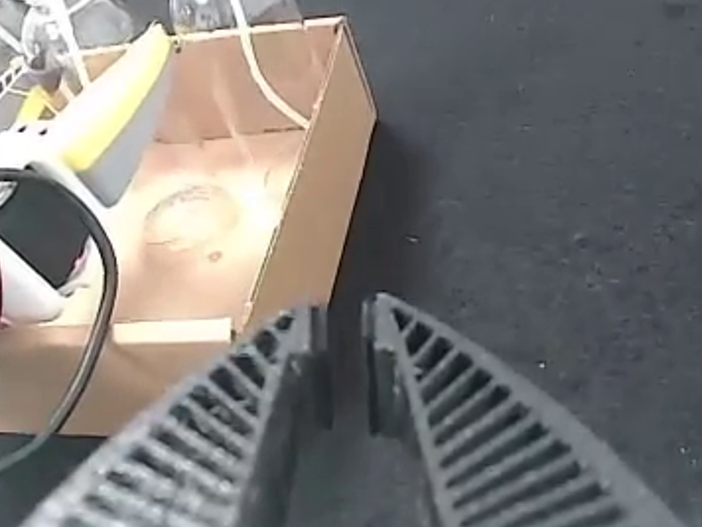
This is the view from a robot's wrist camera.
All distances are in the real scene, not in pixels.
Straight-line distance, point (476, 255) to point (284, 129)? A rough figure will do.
107 mm
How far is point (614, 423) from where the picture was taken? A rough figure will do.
245 mm
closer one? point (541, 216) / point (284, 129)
point (541, 216)
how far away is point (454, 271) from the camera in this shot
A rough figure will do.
303 mm
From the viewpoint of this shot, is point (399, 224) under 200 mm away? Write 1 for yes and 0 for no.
0
